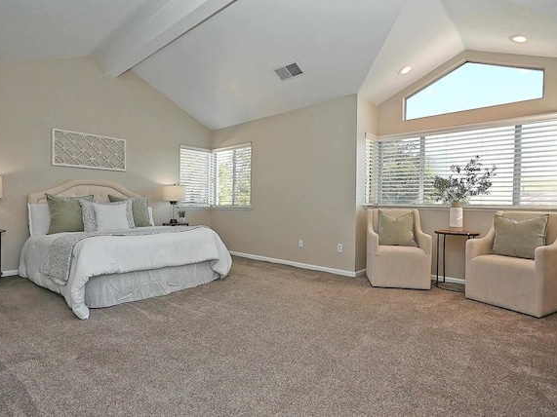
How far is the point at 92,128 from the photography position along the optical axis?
522 centimetres

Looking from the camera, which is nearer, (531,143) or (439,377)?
(439,377)

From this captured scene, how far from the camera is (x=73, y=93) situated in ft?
16.4

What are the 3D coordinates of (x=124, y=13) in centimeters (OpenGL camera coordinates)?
(-175, 221, -391)

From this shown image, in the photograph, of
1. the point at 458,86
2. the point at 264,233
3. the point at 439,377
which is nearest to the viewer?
the point at 439,377

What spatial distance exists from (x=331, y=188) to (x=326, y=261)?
106cm

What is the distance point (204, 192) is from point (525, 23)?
17.4 feet

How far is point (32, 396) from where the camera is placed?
68.1 inches

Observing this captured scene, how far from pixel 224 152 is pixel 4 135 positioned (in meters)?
3.41

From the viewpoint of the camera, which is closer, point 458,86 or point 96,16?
point 96,16

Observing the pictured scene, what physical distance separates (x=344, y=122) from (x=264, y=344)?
339 centimetres

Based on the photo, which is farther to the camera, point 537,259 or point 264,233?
point 264,233

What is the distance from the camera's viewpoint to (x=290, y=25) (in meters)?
3.90

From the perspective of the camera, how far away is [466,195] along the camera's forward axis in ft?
14.6

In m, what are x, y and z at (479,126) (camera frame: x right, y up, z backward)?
(2.46, 1.01, -4.38)

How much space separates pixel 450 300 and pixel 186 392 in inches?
116

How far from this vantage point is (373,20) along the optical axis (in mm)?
3623

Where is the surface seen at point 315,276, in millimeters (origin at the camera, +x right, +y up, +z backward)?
(499, -921, -4782)

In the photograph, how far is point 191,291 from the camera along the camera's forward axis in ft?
12.6

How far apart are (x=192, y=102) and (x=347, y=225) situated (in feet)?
11.3

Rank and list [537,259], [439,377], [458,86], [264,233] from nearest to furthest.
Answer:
[439,377] → [537,259] → [458,86] → [264,233]

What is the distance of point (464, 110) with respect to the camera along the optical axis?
4.55 meters

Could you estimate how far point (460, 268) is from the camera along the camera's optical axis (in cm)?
453
